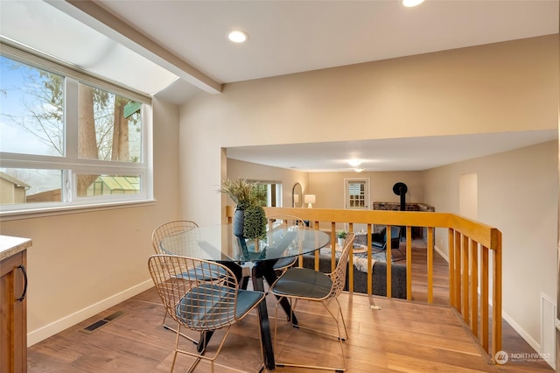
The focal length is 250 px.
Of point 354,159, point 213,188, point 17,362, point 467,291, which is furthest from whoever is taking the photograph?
point 354,159

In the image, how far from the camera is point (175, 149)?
334 centimetres

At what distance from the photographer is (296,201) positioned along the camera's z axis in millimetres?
7770

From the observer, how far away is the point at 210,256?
5.64 ft

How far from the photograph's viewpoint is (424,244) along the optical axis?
280 inches

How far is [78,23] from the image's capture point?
2037mm

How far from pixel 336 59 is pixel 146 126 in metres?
2.36

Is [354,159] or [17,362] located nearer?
[17,362]

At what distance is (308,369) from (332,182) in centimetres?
761

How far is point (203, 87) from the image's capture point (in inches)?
112

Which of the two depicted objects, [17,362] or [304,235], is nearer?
[17,362]

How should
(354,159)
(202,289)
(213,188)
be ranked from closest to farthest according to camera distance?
(202,289) < (213,188) < (354,159)

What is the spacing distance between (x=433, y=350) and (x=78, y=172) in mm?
3402

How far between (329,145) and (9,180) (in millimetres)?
2876

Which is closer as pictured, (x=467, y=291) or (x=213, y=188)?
(x=467, y=291)

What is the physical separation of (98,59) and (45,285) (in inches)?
81.1

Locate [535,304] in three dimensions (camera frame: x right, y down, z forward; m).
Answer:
(2.82, 1.30, 2.74)

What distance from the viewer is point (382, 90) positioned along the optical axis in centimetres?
241

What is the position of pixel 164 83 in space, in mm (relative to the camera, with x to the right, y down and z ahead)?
(-1371, -1225, 2959)

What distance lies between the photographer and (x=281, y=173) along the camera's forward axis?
657 centimetres

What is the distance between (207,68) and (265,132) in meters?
0.89

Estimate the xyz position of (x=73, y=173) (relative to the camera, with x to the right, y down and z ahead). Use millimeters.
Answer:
(-1970, -121, 2373)

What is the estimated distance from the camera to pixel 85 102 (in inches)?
97.4
